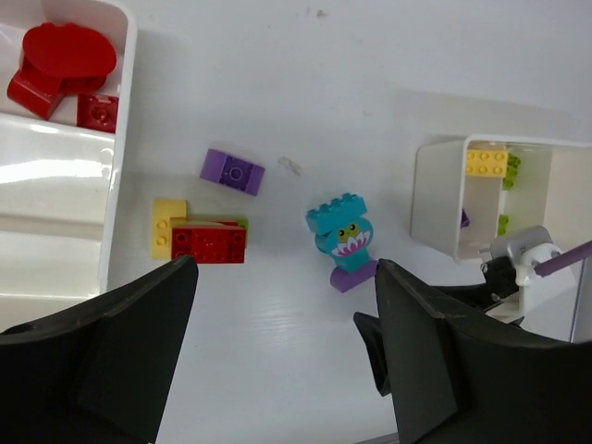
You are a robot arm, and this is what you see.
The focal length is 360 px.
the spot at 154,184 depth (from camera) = 36.2 cm.
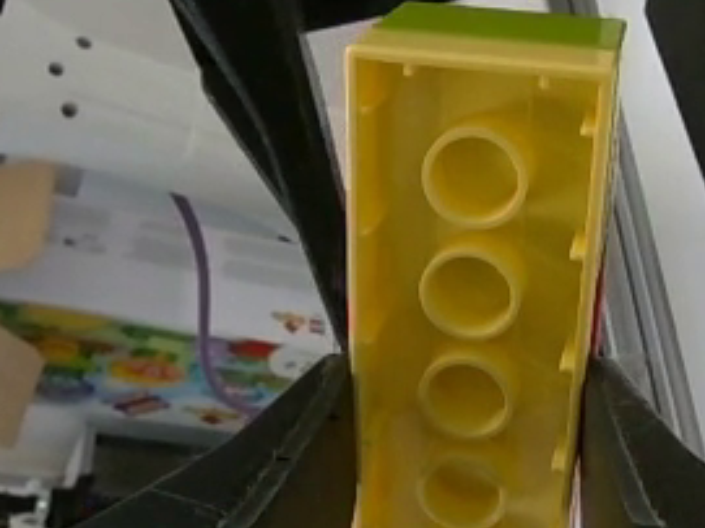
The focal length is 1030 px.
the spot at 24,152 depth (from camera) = 50.5 cm.
